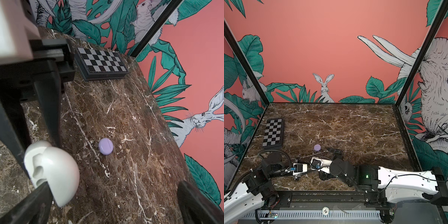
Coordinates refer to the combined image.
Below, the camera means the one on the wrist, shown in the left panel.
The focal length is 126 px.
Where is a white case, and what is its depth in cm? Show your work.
Location: (53, 174)
Edge pixels: (26, 151), (76, 190)
Span in pixels = √((76 - 26)² + (190 - 151)²) = 63 px
True span ≈ 4.8 cm
Depth = focal length × true span / span in pixels = 126 × 4.8 / 63 = 9.6 cm
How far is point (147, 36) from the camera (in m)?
0.764
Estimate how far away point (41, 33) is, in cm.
46.9
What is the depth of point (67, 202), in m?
0.099
